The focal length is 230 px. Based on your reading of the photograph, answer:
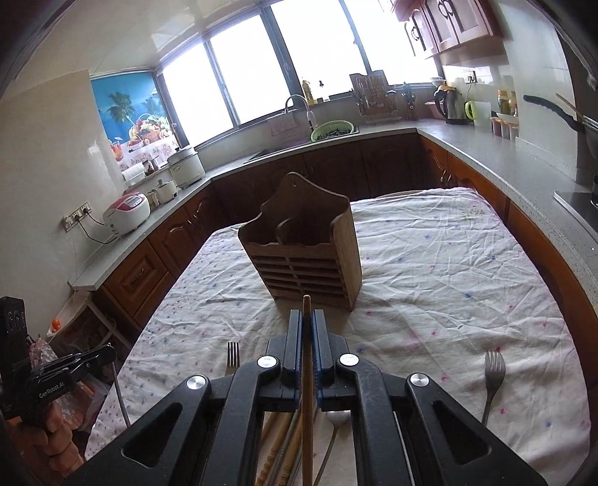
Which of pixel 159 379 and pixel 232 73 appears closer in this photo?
pixel 159 379

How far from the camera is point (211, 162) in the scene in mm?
2068

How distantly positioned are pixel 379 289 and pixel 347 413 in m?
0.189

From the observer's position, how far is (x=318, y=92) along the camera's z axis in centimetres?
151.8

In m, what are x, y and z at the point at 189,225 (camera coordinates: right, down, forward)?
(-0.729, -0.198, 1.329)

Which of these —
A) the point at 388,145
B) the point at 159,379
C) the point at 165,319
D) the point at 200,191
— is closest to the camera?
the point at 159,379

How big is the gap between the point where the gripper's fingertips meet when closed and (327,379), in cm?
6.0

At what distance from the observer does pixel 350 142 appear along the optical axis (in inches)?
47.72

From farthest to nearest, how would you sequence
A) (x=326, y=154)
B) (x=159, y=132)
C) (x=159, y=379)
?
(x=159, y=132)
(x=326, y=154)
(x=159, y=379)

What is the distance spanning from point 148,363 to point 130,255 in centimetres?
82.9

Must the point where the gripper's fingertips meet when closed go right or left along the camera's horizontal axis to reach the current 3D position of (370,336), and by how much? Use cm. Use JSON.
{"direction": "right", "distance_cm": 8.5}

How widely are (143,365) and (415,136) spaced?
1.516 metres

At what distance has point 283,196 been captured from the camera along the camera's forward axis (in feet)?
1.063

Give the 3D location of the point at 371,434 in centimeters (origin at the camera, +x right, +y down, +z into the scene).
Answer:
(1.7, 4.3, 4.2)

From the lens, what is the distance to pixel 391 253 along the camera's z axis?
387mm

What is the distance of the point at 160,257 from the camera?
1100mm

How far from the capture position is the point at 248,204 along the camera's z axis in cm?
161.2

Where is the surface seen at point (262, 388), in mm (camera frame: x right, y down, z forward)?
(-14, 44, 67)

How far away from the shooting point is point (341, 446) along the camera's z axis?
17.4 cm

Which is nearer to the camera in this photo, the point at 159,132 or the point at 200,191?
the point at 200,191

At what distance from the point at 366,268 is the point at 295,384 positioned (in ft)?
1.072

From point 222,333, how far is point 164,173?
1.961 meters

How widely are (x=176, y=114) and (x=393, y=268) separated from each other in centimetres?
269.4

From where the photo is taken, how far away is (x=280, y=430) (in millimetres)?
203

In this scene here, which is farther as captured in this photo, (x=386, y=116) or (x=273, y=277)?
(x=386, y=116)

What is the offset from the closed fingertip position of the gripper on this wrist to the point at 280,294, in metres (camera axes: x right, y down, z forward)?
(-0.040, 0.025, 0.245)

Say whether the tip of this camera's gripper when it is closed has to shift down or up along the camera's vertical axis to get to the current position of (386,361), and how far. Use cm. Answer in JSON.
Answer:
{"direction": "down", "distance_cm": 8.7}
